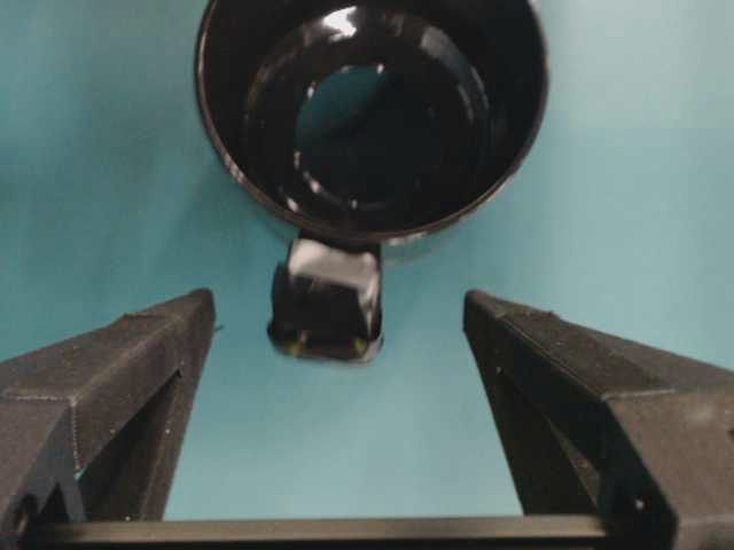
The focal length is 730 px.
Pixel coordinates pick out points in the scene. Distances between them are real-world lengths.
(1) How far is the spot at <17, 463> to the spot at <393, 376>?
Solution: 13.1 centimetres
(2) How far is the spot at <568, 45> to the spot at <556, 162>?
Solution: 3.6 centimetres
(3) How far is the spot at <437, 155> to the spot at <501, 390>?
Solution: 7.8 centimetres
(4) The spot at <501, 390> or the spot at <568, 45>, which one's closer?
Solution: The spot at <501, 390>
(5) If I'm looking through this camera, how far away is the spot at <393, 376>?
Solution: 20.3 centimetres
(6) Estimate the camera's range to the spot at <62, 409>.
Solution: 9.0 centimetres
